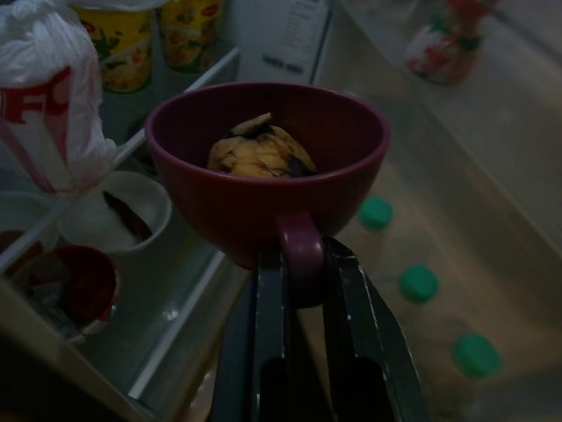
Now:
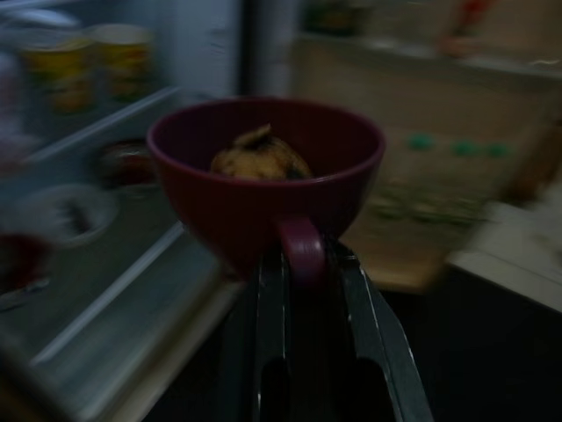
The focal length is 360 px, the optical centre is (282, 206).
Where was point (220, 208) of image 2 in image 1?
on the gripper
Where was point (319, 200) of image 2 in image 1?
on the gripper
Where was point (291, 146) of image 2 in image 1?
moved
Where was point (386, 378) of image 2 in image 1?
on the gripper
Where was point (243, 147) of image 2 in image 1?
moved
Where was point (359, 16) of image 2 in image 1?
out of view
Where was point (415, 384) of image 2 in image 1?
on the gripper
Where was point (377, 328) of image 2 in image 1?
on the gripper
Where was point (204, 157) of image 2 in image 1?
moved
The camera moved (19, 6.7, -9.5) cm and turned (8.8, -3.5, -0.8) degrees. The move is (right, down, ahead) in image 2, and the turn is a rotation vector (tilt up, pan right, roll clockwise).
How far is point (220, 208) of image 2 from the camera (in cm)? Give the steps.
Same point in image 1: it moves with the camera, so can't triangulate
Depth by eye ≈ 10.6 cm
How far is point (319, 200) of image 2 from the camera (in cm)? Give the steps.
Same point in image 1: it moves with the camera, so can't triangulate
Depth by eye ≈ 10.5 cm
